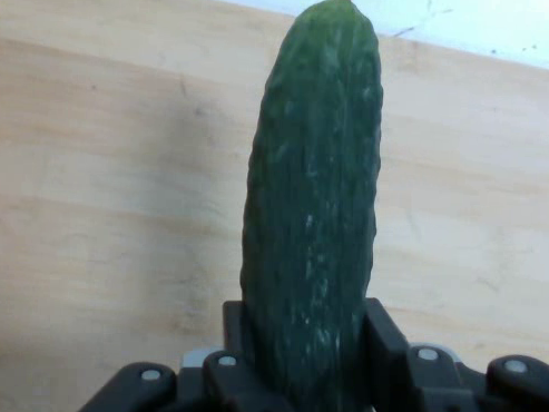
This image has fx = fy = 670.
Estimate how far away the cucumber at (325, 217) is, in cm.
17.1
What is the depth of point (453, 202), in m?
0.315
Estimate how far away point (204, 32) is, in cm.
32.0
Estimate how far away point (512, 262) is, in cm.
31.0
